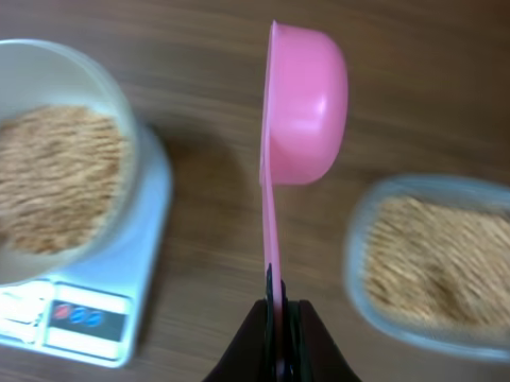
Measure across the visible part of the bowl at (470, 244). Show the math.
True size ~ 12.2 cm
Edge pixels: (451, 353), (482, 181)
Apparent size = sqrt((482 - 451)**2 + (353 - 181)**2) = 175 px
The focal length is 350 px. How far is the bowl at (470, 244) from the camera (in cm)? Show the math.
Depth = focal length * true size / apparent size = 350 * 12.2 / 175 = 24.4 cm
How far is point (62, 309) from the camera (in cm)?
28.8
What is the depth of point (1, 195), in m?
0.27
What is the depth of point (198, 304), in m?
0.30
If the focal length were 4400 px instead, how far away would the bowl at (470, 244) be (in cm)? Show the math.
Depth = focal length * true size / apparent size = 4400 * 12.2 / 175 = 306.7 cm
